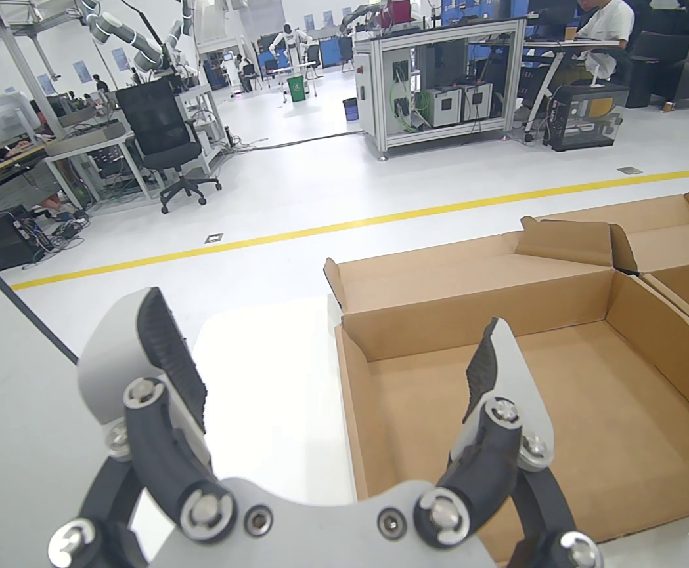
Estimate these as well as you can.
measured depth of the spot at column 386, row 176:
2.741 metres
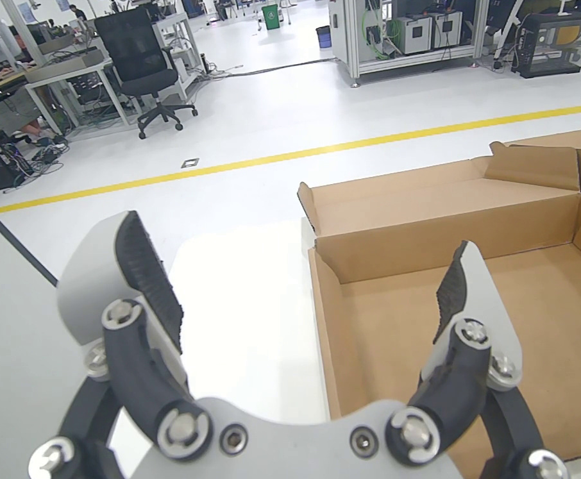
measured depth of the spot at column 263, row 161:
2.162 metres
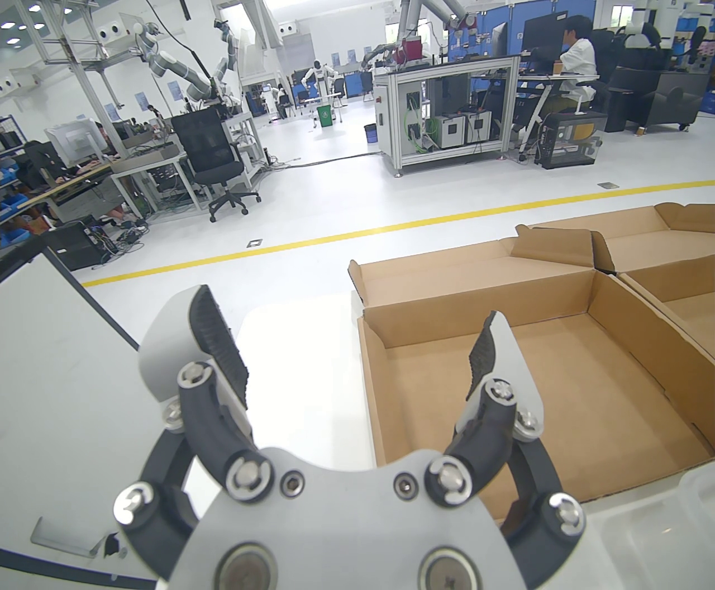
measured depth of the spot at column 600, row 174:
2.244 metres
